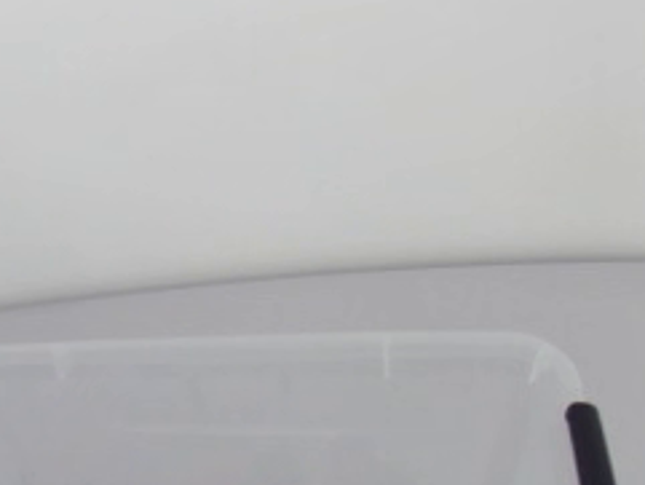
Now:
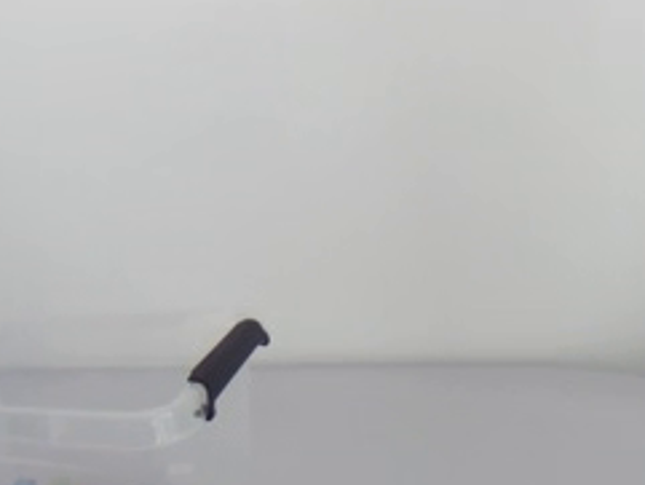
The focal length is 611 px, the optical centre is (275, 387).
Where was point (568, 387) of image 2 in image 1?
out of view
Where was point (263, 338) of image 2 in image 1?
[604, 437]
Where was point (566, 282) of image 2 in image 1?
out of view
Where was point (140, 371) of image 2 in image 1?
[297, 440]
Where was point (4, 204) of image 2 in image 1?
out of view
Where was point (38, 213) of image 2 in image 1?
[4, 92]
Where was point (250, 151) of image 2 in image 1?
out of view
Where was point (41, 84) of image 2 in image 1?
out of view
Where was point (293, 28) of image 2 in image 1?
out of view
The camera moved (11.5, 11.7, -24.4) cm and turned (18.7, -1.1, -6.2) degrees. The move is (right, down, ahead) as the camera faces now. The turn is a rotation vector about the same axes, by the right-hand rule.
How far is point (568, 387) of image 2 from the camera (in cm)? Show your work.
In image 1: out of view, so can't triangulate
Depth by eye ≈ 68.3 cm
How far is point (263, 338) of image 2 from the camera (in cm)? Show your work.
In image 1: (604, 437)
Lens distortion: too large to triangulate
Depth by eye ≈ 40.6 cm
